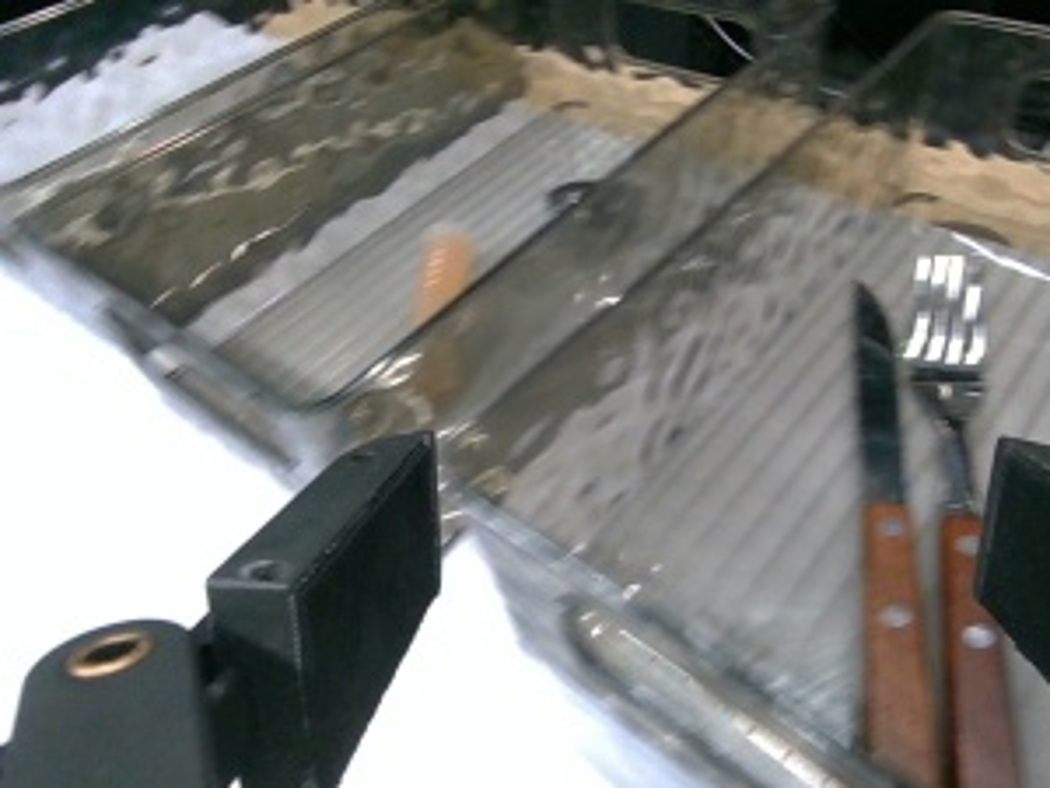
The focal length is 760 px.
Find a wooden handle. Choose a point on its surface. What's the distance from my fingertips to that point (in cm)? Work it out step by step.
Where the fingertips would meet: at (693, 464), depth: about 11.2 cm
Wooden handle: at (985, 761), depth: about 17.4 cm
Ahead = object depth - fingertip depth = 17.4 - 11.2 = 6.2 cm
Right of the fingertips: about 7.2 cm
Down from the fingertips: about 7.2 cm
Distance = sqrt(ahead^2 + right^2 + down^2) = sqrt(6.2^2 + 7.2^2 + 7.2^2) = 11.9 cm
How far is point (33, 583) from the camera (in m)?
0.240
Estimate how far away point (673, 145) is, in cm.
24.3
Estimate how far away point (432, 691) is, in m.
0.204
